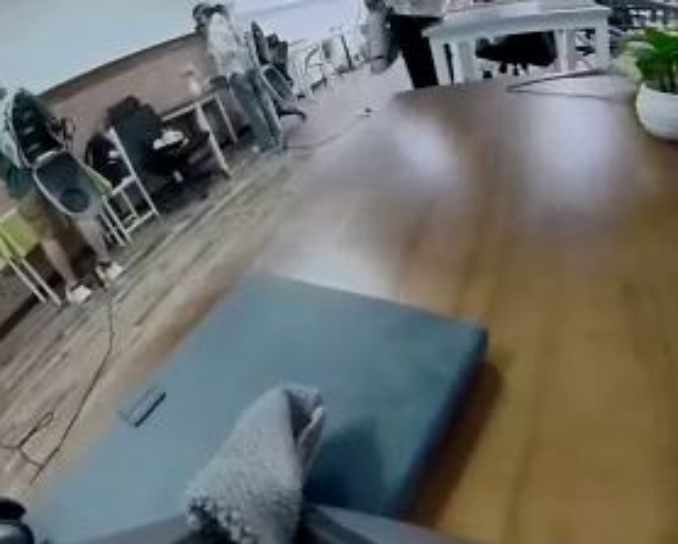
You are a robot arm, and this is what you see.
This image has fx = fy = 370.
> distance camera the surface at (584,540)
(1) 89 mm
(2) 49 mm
(1)
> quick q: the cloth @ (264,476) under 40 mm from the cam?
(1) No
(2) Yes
(1)
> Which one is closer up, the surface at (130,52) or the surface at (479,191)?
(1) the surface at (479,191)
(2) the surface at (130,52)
(1)
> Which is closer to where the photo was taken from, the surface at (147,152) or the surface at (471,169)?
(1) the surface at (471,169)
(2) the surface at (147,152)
(1)
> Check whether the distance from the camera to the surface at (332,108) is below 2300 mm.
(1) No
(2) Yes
(1)
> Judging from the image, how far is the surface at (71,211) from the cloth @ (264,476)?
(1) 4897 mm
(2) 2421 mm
(2)
